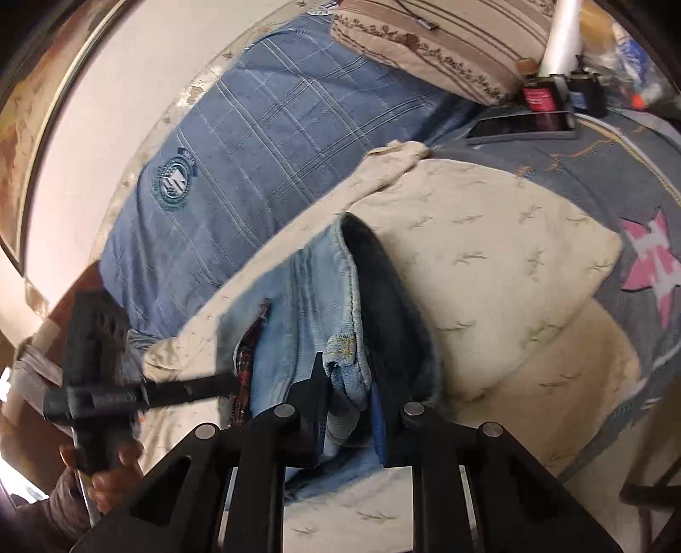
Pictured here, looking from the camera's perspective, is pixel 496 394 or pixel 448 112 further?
pixel 448 112

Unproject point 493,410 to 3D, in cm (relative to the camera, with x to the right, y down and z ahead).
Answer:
(8.7, 6.8, 12.6)

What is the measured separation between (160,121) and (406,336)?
0.959 m

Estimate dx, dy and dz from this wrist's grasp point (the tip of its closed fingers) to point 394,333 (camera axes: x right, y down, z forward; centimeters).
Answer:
(2.8, -1.3, 2.3)

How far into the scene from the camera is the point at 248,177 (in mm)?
498

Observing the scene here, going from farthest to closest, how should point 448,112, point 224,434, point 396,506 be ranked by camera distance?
point 448,112 > point 396,506 > point 224,434

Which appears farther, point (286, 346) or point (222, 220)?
point (222, 220)

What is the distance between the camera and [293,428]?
0.247 feet

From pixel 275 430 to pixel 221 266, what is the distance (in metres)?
0.577

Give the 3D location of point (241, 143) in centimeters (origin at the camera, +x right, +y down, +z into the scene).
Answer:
(-21.9, -32.0, 47.0)

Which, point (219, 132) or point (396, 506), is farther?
point (219, 132)

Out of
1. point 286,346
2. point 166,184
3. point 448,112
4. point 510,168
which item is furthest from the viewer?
point 166,184

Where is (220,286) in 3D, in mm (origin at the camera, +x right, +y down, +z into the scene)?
(-297, -16, 588)

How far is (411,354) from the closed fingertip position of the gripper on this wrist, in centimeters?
4.0

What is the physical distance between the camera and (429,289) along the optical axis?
20.3cm

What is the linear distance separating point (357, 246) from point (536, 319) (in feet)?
0.467

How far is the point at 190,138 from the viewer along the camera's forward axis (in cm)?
46.7

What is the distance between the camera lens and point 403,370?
138 mm

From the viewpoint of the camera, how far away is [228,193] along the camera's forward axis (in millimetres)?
514

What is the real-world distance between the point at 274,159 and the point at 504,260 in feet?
1.560

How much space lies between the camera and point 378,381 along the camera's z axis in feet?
0.319

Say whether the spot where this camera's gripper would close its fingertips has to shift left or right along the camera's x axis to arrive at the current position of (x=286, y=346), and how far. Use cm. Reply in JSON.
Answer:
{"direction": "left", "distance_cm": 4.2}

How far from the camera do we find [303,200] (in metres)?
0.510

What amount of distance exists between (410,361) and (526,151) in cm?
29.1

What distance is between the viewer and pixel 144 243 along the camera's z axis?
1.877 ft

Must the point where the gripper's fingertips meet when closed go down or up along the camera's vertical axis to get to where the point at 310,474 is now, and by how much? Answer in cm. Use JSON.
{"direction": "down", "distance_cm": 7.4}

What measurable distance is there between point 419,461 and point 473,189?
26.6cm
